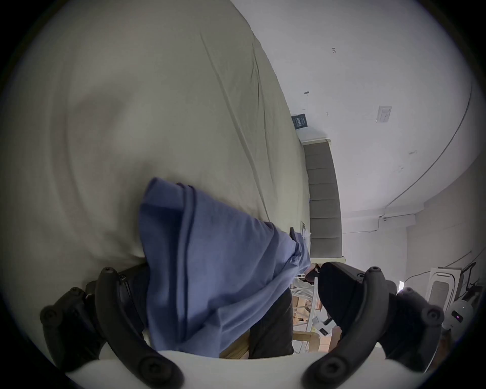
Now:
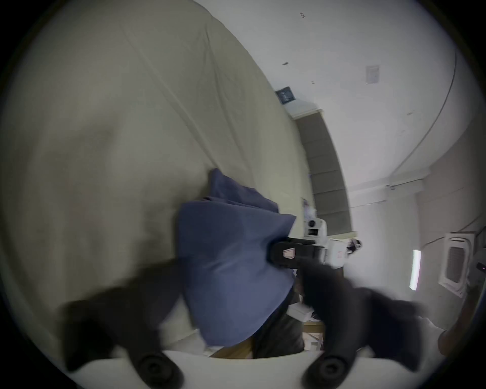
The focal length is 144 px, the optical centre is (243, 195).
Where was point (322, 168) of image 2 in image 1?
[322, 195]
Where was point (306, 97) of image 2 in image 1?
[318, 126]
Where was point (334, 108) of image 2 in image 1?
[341, 139]
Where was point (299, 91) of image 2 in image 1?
[313, 119]
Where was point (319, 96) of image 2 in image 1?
[330, 126]
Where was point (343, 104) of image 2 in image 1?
[350, 136]
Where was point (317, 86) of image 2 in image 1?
[330, 117]
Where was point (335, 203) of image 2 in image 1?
[328, 229]
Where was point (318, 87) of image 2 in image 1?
[331, 118]
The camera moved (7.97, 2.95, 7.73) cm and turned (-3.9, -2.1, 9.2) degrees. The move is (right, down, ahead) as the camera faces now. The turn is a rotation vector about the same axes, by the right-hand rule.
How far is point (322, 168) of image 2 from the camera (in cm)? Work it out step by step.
Match in image 1: (322, 195)
Lens distortion: too large to triangulate
Estimated depth ≈ 102.2 cm
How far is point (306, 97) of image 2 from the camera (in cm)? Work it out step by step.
Match in image 1: (318, 126)
Lens distortion: too large to triangulate
Estimated depth ≈ 108.0 cm
